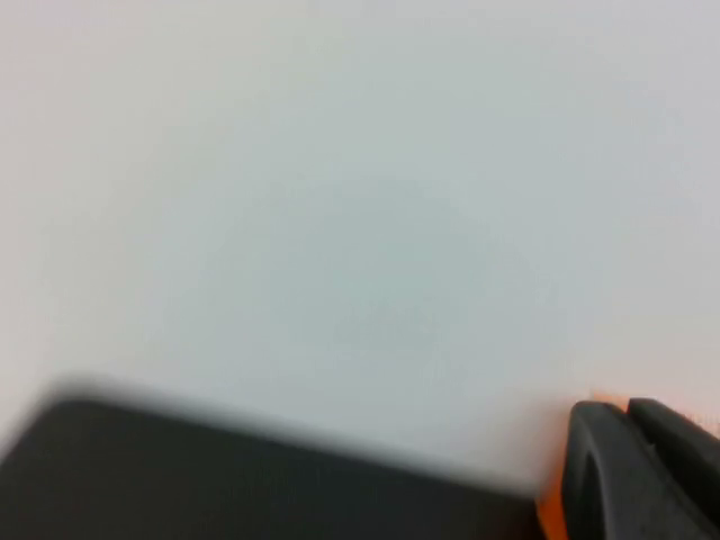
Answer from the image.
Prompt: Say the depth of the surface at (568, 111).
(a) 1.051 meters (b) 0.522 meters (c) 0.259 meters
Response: b

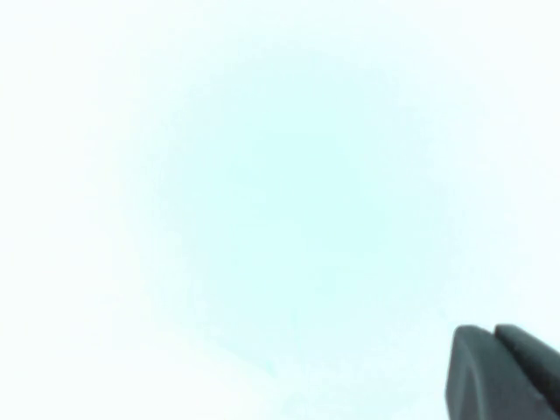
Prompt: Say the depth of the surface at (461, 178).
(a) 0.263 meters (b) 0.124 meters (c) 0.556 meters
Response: c

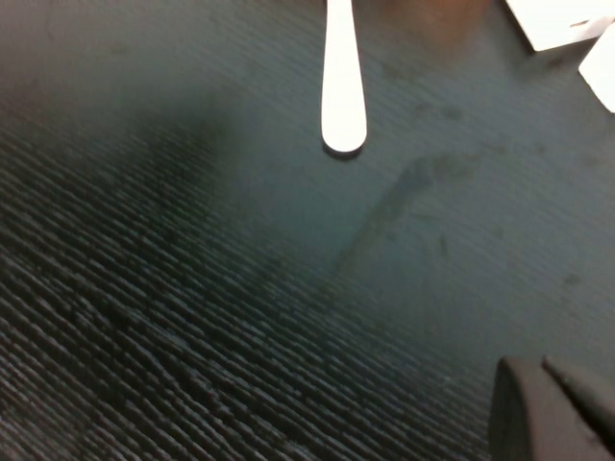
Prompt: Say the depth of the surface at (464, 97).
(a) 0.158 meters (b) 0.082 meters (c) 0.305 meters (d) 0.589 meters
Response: c

